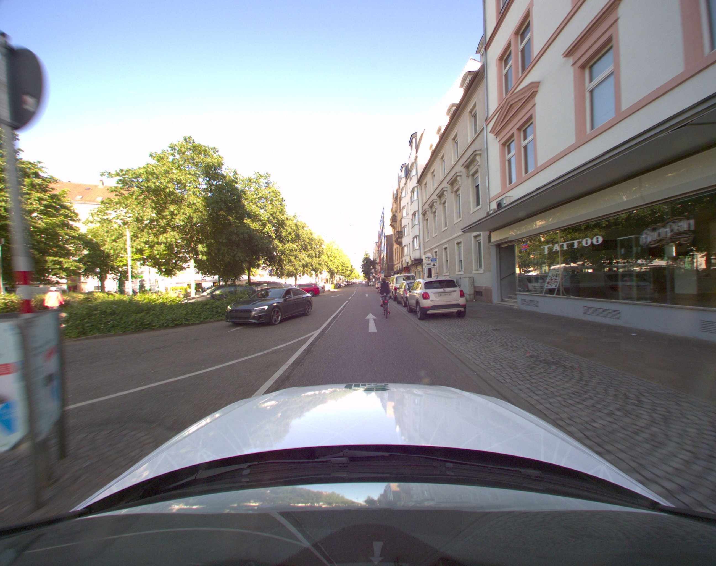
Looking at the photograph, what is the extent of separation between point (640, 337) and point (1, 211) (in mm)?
29618

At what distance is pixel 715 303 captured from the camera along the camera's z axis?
5.73 meters

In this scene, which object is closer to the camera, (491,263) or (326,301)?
(491,263)

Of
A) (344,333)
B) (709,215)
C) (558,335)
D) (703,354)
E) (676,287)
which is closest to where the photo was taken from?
(703,354)

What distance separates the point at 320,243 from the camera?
39.6 metres

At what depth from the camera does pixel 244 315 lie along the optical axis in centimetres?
937

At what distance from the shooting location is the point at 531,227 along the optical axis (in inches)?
391

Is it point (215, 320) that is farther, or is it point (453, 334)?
point (215, 320)

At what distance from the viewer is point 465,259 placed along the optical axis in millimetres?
17025

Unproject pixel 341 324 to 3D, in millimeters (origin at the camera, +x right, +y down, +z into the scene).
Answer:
(-790, 1525, 9568)

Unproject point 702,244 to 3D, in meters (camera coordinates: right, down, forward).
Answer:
(16.06, -1.69, 12.68)

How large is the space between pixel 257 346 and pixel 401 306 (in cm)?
1048

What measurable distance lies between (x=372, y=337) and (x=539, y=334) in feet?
13.6

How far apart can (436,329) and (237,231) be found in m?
11.9

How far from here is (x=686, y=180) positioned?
510cm

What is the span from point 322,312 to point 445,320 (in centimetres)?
638

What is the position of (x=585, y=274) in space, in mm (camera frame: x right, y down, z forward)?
(10822, -323, 13018)

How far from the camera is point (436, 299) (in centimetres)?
980

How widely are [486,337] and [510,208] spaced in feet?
16.3

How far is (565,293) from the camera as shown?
32.4 ft

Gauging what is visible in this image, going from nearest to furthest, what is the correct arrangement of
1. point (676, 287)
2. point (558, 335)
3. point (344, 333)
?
1. point (558, 335)
2. point (344, 333)
3. point (676, 287)

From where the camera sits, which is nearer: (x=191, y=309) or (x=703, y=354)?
(x=703, y=354)

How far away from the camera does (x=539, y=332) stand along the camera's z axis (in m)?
6.78
